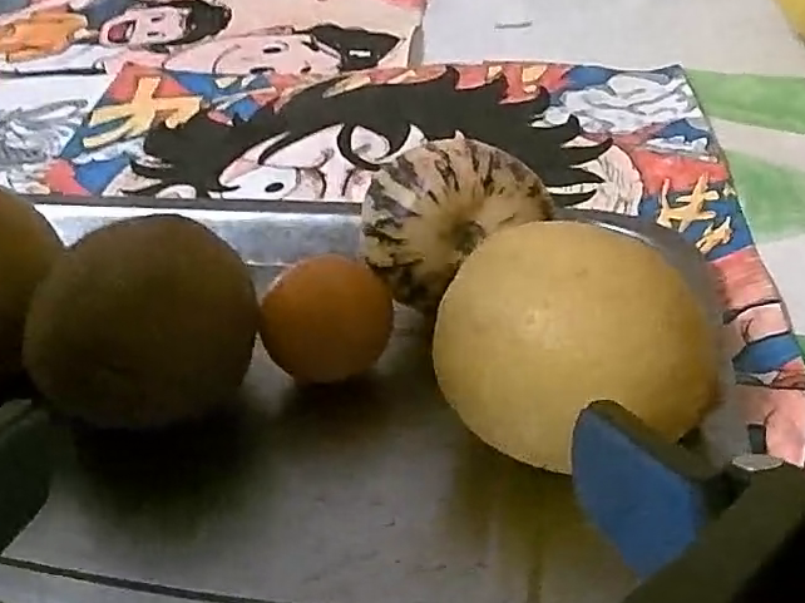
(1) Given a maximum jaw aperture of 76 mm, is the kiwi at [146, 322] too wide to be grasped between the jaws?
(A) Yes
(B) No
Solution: (B)
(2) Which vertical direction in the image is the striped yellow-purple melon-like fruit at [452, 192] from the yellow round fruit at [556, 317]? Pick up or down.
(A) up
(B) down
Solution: (A)
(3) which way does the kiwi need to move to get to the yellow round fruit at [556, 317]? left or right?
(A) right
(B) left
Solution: (A)
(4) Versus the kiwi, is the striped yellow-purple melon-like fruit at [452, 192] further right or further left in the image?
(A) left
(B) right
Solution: (B)
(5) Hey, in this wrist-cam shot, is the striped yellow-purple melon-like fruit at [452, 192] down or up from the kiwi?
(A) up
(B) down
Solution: (A)
